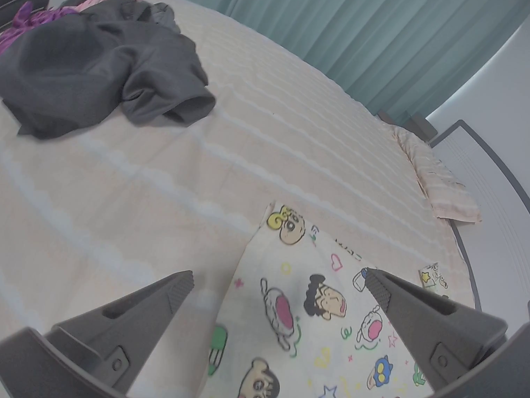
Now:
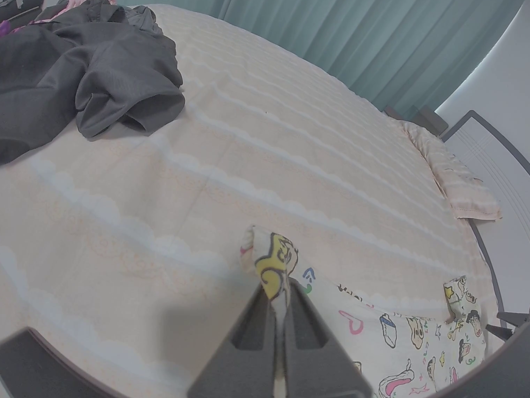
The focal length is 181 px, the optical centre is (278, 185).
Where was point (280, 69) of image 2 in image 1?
[283, 71]
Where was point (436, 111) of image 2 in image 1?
[427, 118]
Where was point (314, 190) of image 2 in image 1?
[310, 178]
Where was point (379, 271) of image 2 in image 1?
[359, 245]
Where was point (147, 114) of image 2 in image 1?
[188, 110]
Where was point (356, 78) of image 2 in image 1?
[353, 82]
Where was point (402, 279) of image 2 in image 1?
[378, 255]
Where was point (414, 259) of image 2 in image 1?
[389, 242]
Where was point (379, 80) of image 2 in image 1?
[374, 85]
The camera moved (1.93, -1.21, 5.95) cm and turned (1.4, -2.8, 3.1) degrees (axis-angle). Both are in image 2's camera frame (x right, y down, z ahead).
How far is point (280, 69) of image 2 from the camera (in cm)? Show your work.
Same point in image 1: (283, 71)
Lens distortion: too large to triangulate
Depth by eye ≈ 49.6 cm
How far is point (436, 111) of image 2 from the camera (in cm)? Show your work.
Same point in image 1: (427, 118)
Lens distortion: too large to triangulate
Depth by eye ≈ 112.2 cm
